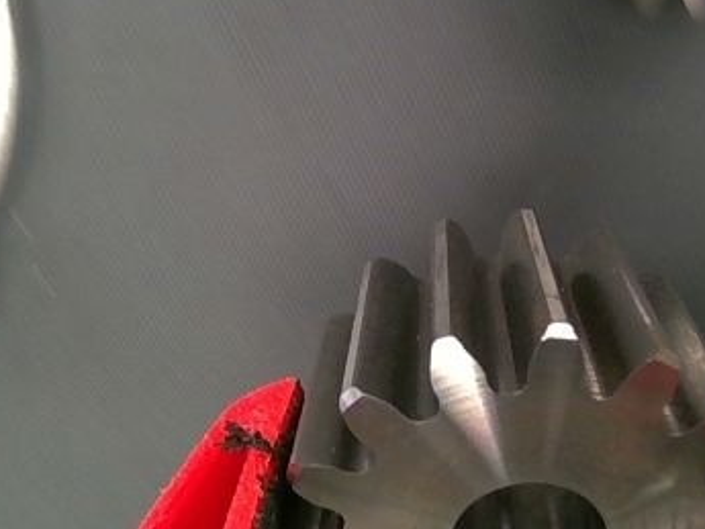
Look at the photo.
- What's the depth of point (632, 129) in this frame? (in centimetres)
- 14.4 cm
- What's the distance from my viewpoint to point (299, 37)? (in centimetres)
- 14.1 cm
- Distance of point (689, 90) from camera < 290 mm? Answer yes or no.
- Yes
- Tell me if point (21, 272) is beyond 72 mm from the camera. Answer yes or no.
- Yes
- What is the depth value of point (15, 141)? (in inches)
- 6.0 in
